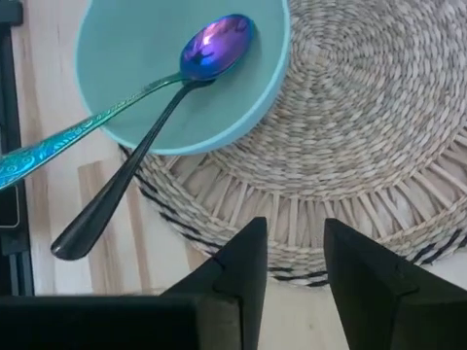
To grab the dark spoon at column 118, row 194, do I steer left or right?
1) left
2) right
1)
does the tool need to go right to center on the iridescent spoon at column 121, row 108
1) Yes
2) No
2)
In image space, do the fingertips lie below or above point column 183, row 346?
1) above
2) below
1)
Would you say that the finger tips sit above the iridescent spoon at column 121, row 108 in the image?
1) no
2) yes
1)
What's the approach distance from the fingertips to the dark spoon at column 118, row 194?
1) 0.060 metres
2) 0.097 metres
1)
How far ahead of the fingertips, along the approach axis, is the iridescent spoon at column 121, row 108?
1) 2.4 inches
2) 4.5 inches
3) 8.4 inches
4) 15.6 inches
2)
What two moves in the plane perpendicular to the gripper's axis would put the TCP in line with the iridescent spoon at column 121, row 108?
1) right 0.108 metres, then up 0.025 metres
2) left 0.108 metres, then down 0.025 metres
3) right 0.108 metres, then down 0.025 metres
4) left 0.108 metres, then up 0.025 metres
4)
